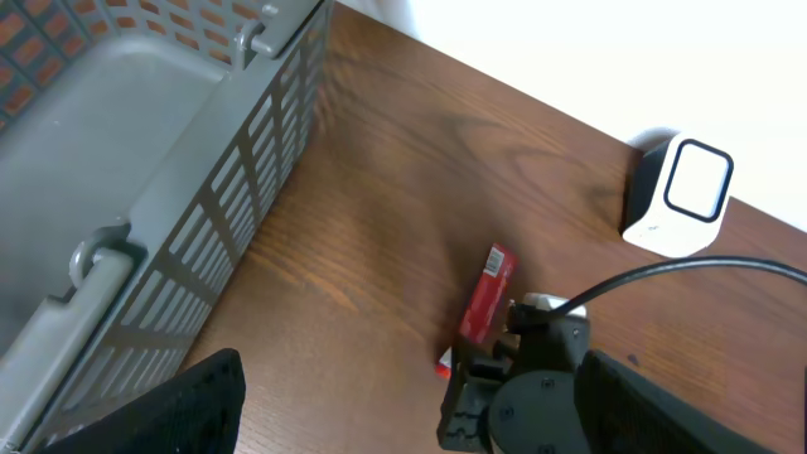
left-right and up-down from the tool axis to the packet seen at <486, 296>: right: 84mm, down: 183mm
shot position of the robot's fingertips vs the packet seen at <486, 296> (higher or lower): lower
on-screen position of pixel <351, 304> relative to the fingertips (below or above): above
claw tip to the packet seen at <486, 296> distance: 348mm
